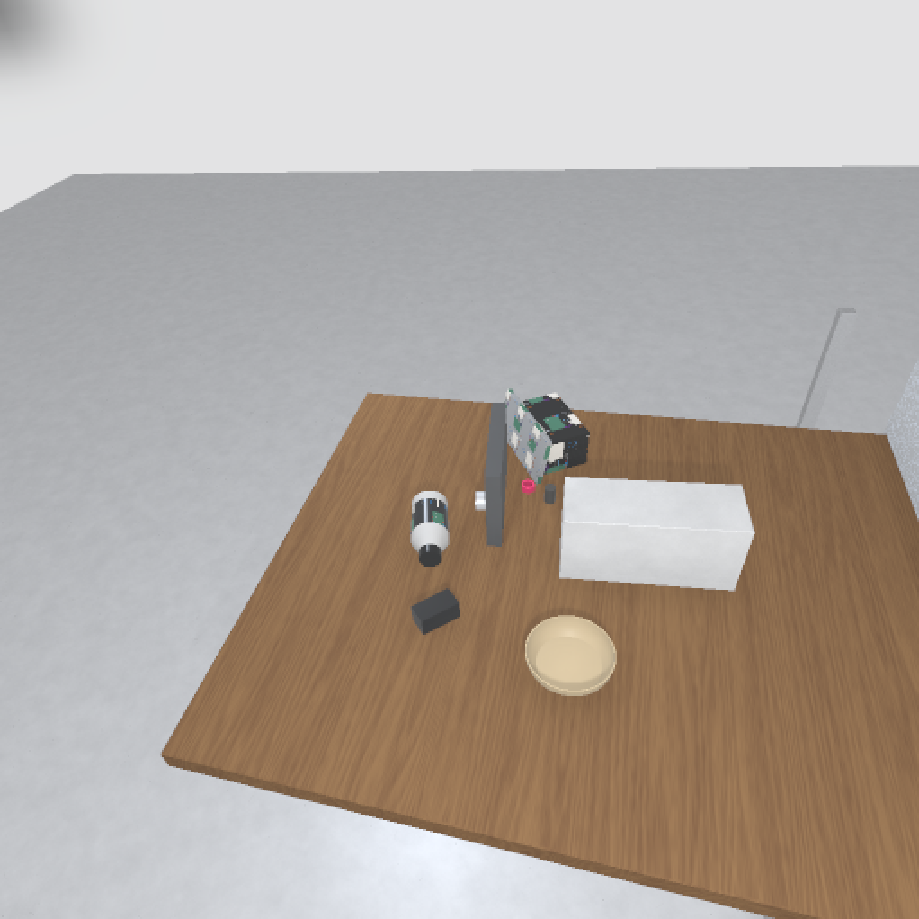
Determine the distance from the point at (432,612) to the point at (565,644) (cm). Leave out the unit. 16
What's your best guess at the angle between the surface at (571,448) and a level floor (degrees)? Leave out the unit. 89
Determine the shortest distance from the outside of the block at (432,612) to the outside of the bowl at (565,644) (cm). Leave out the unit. 9
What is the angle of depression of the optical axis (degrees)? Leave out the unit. 39
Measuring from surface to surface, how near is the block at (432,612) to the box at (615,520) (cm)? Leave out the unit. 14
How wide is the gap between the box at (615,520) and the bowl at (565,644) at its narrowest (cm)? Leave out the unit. 8
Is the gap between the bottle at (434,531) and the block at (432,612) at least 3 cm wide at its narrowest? Yes.
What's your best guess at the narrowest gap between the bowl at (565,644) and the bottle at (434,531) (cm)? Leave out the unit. 16
